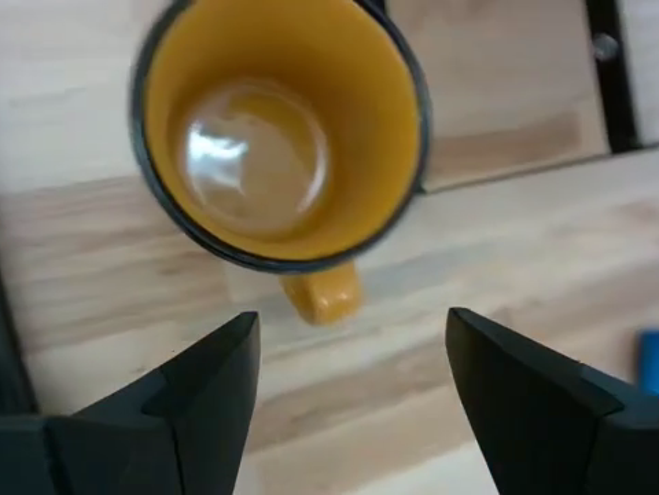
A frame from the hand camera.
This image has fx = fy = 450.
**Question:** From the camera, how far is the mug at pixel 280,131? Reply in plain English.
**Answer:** In camera coordinates, the mug at pixel 280,131 has a depth of 0.244 m.

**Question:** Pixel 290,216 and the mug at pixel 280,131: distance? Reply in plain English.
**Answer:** Between pixel 290,216 and the mug at pixel 280,131, the distance is 0.047 m.

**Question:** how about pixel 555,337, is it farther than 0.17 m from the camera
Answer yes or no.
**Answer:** Yes

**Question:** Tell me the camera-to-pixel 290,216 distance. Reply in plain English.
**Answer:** Pixel 290,216 sits 0.246 m from the camera.

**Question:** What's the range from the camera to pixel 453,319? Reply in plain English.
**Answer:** Pixel 453,319 sits 0.104 m from the camera.

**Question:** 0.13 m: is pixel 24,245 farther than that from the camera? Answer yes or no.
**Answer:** Yes

